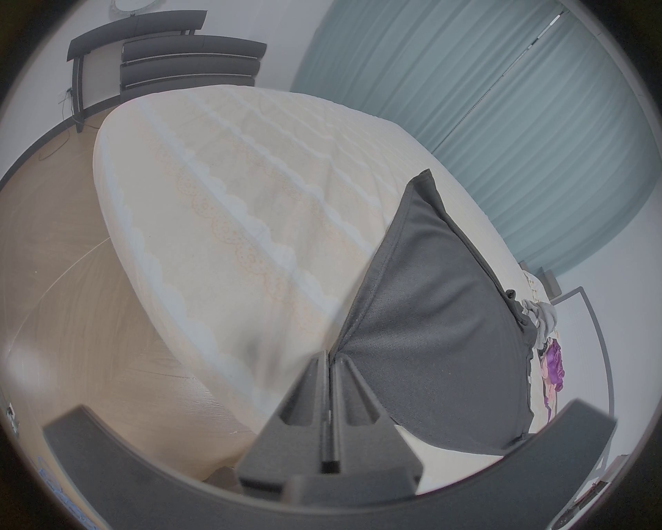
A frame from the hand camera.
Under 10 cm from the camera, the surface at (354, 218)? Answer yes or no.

No

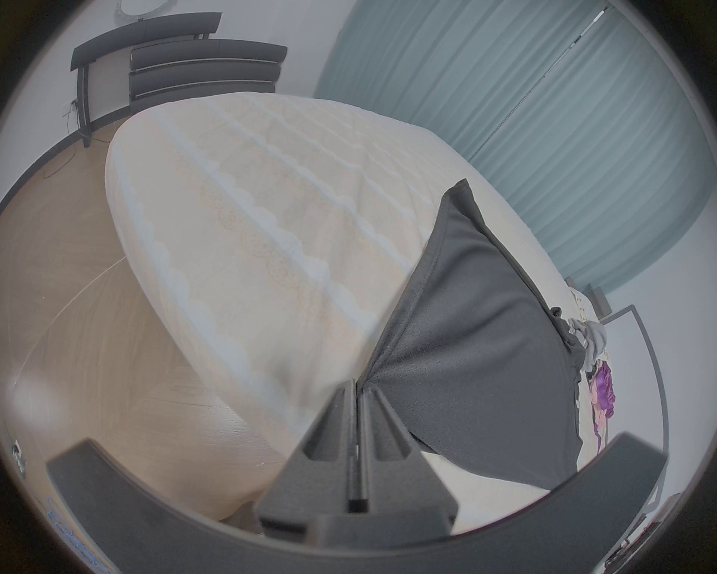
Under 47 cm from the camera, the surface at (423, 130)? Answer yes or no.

No

